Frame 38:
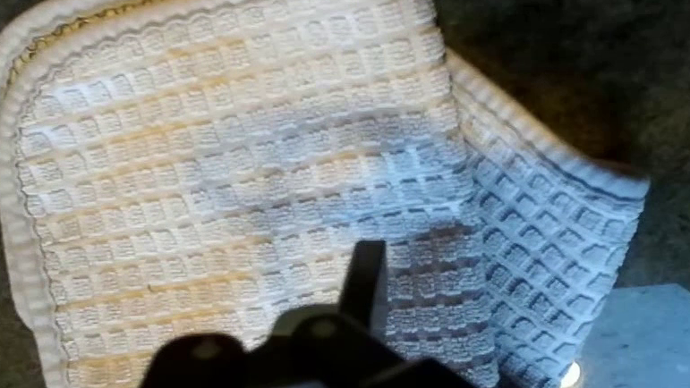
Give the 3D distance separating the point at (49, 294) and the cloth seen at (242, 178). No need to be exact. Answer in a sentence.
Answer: Between the point at (49, 294) and the cloth seen at (242, 178), the distance is 10 cm.
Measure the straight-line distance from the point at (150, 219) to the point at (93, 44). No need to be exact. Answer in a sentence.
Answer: From the point at (150, 219) to the point at (93, 44) it is 8 cm.
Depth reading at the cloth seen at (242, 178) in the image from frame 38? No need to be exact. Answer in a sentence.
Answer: The distance between the lens and the cloth seen at (242, 178) in the image from frame 38 is 28 cm.
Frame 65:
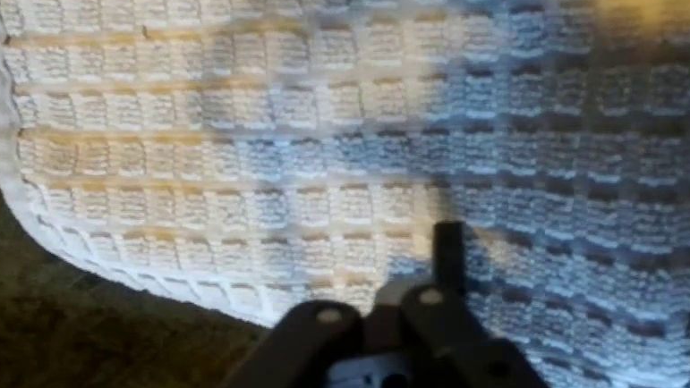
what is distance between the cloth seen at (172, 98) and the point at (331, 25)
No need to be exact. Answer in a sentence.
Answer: The direct distance between the cloth seen at (172, 98) and the point at (331, 25) works out to 5 cm.
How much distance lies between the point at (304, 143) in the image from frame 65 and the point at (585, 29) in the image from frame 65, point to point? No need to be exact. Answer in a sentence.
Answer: The segment joining the point at (304, 143) in the image from frame 65 and the point at (585, 29) in the image from frame 65 has a length of 7 cm.
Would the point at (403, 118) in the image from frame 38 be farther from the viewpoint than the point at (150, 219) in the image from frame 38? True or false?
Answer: false
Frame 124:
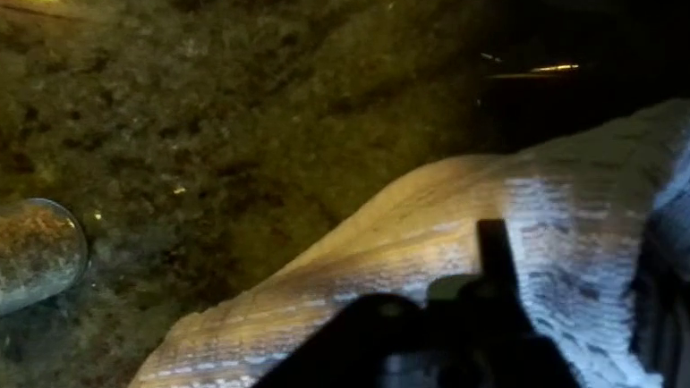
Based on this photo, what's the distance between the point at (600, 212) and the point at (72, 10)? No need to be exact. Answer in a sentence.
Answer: The point at (600, 212) and the point at (72, 10) sit about 24 cm from each other.
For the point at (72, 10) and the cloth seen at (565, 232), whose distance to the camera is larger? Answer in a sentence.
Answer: Of the point at (72, 10) and the cloth seen at (565, 232), the one sitting further away is the point at (72, 10).
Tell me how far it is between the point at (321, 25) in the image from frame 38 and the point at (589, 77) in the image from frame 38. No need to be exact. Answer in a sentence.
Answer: The real-world distance between the point at (321, 25) in the image from frame 38 and the point at (589, 77) in the image from frame 38 is approximately 11 cm.
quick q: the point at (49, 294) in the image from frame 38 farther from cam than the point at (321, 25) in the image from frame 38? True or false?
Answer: true
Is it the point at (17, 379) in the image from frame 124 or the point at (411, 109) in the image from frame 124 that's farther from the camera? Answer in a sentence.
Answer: Measured from the camera, the farther of the point at (17, 379) in the image from frame 124 and the point at (411, 109) in the image from frame 124 is the point at (17, 379) in the image from frame 124.
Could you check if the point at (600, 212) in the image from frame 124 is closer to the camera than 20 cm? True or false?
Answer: true
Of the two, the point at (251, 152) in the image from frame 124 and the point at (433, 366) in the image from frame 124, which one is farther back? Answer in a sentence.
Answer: Comparing how far the point at (251, 152) in the image from frame 124 and the point at (433, 366) in the image from frame 124 are from the camera, the farther is the point at (251, 152) in the image from frame 124.
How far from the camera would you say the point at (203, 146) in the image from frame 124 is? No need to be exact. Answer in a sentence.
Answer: The camera is separated from the point at (203, 146) in the image from frame 124 by 29 cm.
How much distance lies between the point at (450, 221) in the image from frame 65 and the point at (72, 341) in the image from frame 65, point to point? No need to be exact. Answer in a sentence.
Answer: Measured in 3D, the distance from the point at (450, 221) in the image from frame 65 to the point at (72, 341) in the image from frame 65 is 26 cm.
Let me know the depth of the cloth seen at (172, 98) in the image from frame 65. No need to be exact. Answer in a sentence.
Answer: In camera coordinates, the cloth seen at (172, 98) in the image from frame 65 has a depth of 18 cm.
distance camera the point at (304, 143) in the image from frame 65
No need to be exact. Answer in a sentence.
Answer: The camera sees the point at (304, 143) in the image from frame 65 at a depth of 16 cm.
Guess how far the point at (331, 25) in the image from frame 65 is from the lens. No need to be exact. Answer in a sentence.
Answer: The photo places the point at (331, 25) in the image from frame 65 at a depth of 15 cm.
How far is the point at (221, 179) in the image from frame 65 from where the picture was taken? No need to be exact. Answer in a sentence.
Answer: The z-distance from the camera to the point at (221, 179) in the image from frame 65 is 17 cm.
